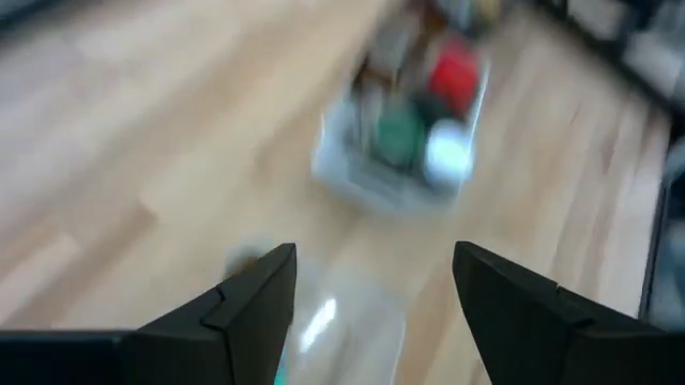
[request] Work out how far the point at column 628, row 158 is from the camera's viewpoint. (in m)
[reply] around 0.534 m
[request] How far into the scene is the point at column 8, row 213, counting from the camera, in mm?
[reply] around 264 mm
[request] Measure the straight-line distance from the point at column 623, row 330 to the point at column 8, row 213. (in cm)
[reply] around 37.0 cm
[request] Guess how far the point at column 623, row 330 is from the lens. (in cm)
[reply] around 5.6 cm
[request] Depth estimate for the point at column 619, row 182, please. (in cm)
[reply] around 50.7 cm
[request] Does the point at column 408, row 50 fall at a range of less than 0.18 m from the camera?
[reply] nope
